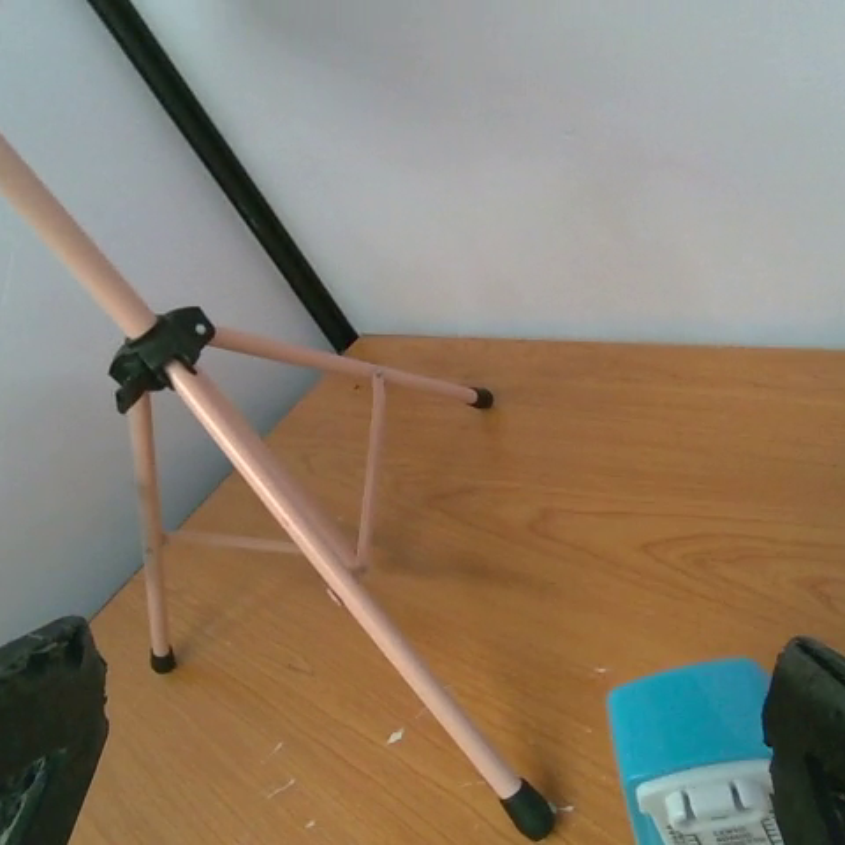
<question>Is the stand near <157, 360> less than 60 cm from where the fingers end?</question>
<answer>yes</answer>
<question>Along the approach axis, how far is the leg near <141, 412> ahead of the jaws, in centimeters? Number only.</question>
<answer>29.3</answer>
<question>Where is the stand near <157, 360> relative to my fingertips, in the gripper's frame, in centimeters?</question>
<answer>15.1 to the left, then 7.0 down, then 26.9 forward</answer>
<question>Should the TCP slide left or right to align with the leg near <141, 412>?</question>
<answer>left</answer>
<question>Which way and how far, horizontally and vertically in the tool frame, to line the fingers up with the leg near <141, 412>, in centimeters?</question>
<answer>17.7 to the left, then 11.4 down</answer>
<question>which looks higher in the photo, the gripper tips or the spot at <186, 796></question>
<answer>the gripper tips</answer>
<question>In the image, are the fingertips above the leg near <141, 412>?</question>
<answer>no</answer>
